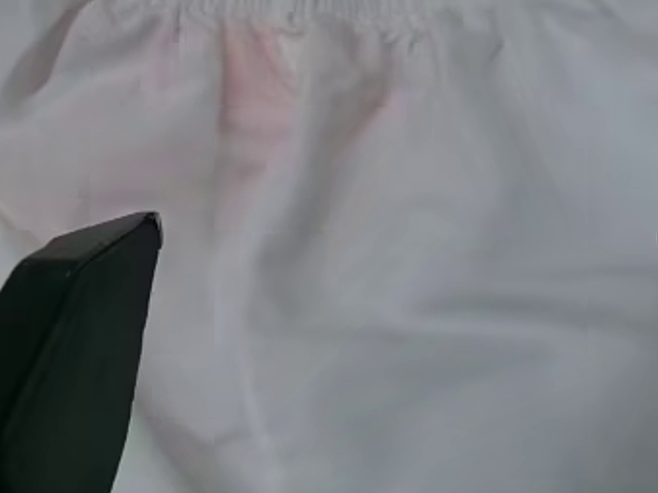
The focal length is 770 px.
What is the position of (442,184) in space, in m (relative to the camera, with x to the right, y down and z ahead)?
(0.039, -0.022, 0.263)

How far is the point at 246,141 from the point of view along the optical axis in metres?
0.297

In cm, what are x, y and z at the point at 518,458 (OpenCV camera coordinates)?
(5.1, 5.8, 21.3)

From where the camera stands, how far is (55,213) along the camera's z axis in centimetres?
30.4

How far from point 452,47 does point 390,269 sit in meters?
0.096

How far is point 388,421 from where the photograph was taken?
0.228m

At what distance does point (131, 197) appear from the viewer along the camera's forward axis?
29.7cm

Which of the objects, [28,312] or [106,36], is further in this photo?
[106,36]

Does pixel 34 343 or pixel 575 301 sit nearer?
pixel 34 343

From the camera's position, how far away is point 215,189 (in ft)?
0.953

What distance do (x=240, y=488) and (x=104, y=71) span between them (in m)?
0.180

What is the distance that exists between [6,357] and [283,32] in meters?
0.264

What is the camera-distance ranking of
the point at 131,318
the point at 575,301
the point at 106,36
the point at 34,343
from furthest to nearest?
the point at 106,36 → the point at 575,301 → the point at 131,318 → the point at 34,343

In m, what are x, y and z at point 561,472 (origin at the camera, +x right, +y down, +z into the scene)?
(0.062, 0.060, 0.208)

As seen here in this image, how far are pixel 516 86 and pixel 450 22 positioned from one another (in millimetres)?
42

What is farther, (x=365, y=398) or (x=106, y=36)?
(x=106, y=36)

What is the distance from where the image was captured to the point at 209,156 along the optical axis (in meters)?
0.296

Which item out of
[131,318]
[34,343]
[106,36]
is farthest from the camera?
[106,36]

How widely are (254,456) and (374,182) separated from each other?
0.329ft

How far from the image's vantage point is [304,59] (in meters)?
0.300

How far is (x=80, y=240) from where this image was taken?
0.293 ft

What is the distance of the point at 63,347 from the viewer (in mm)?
71

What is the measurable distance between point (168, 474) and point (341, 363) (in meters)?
0.062
